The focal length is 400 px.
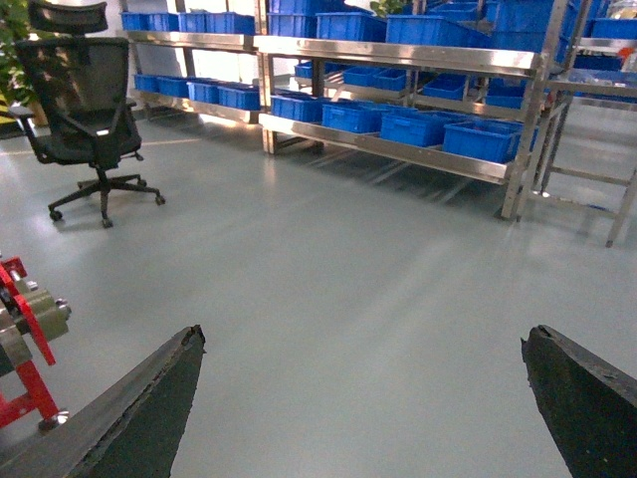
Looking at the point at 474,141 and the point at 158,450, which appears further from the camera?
the point at 474,141

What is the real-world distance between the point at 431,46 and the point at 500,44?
0.461 meters

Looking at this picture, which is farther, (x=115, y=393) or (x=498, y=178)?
(x=498, y=178)

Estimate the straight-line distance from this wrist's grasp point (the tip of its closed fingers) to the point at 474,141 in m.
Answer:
2.379

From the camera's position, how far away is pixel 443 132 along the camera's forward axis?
250.8 cm

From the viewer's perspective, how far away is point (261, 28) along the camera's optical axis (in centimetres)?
289.6

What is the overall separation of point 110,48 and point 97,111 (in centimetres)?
33.4

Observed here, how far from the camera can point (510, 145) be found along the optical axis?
2217mm

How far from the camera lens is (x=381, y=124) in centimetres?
271.7

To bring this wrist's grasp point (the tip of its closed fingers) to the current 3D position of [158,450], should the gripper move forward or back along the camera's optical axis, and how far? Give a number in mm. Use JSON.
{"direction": "back", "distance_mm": 24}

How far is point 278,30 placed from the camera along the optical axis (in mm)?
2776

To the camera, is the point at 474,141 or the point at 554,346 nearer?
the point at 554,346

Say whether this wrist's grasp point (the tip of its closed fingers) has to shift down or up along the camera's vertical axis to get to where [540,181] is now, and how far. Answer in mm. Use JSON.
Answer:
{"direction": "up", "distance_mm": 478}

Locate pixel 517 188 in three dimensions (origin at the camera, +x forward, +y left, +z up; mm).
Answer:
(2251, -1087, 327)

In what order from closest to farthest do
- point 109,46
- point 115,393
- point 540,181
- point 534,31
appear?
point 115,393
point 109,46
point 534,31
point 540,181

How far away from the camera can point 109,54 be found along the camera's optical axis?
6.570ft

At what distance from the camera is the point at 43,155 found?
2147 mm

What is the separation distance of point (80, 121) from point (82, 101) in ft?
0.363

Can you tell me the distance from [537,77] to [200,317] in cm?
195.6

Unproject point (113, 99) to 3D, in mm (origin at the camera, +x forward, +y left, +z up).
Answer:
(2147, 1135, 796)

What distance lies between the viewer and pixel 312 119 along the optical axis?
293.3 centimetres

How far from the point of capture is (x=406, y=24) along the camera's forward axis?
226.3 cm

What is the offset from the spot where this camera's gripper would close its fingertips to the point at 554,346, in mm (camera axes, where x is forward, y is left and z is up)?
(-10, -44, 0)

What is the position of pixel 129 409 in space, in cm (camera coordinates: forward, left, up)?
(6.8, 3.3, -2.8)

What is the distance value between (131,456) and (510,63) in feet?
7.875

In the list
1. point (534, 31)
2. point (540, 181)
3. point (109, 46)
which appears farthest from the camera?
point (540, 181)

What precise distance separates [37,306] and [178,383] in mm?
512
